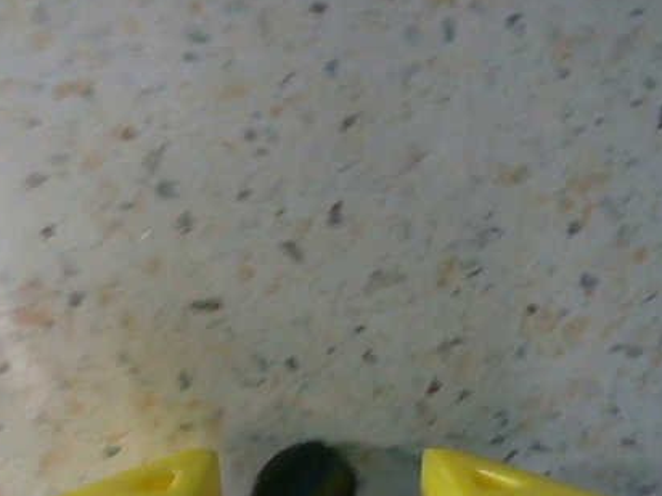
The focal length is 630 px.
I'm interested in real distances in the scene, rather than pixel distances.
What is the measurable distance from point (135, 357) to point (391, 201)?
0.04 metres

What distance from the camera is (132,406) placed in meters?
0.09

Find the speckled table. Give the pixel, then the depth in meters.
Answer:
(437, 93), 0.079 meters

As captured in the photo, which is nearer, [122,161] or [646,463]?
[122,161]

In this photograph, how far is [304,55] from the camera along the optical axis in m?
0.08

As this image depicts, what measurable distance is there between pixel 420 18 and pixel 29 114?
0.161 ft

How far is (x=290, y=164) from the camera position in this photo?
0.265ft

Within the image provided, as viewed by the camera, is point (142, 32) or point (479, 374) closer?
point (142, 32)

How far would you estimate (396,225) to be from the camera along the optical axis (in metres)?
0.09

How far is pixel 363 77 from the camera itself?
3.06 inches

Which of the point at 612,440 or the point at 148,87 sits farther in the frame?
the point at 612,440

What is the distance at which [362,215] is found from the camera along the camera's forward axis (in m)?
0.08

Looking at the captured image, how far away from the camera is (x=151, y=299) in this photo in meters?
0.09

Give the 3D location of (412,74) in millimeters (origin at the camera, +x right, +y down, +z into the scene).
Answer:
(10, -21, 78)

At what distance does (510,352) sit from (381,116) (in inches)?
1.59

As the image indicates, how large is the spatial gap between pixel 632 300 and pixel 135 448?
0.08 meters

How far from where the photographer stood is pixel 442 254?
8.7 centimetres

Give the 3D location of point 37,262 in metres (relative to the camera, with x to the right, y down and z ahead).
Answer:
(-0.039, 0.002, 0.083)
